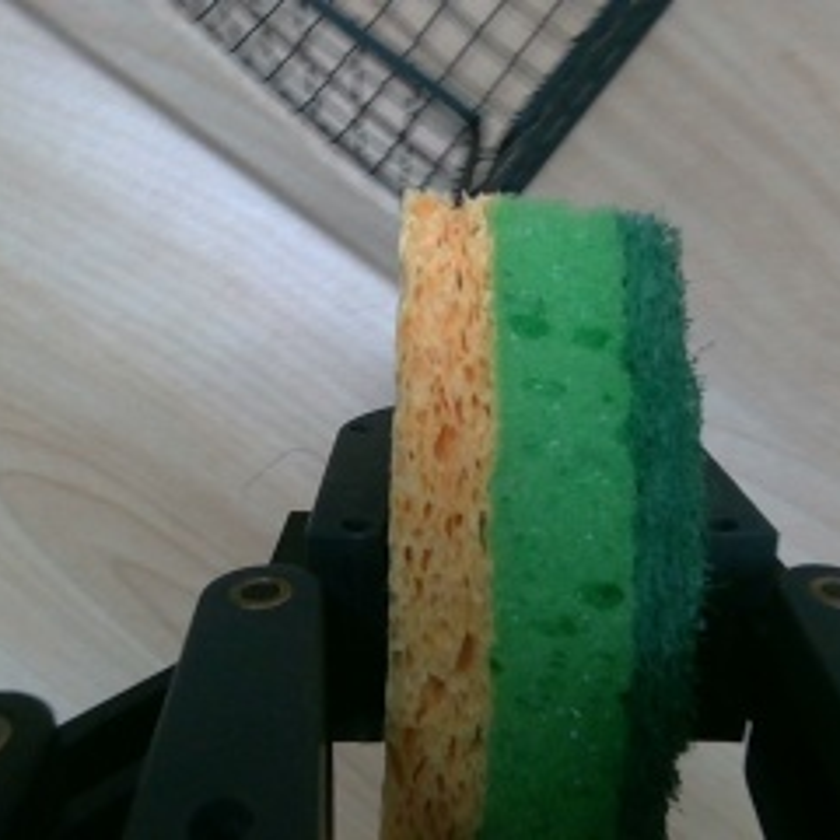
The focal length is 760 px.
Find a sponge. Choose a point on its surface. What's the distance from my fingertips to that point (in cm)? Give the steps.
Where the fingertips would meet: at (503, 463), depth ≈ 11.2 cm
Sponge: at (544, 516), depth ≈ 6.5 cm
Forward = object depth - fingertip depth = 6.5 - 11.2 = -4.7 cm
Right of the fingertips ≈ 0.0 cm
Down from the fingertips ≈ 0.2 cm
Distance = sqrt(forward^2 + right^2 + down^2) = sqrt((-4.7)^2 + 0.0^2 + 0.2^2) = 4.7 cm
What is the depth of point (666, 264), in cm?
7.2
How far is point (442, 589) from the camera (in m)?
0.066
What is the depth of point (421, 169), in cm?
21.0
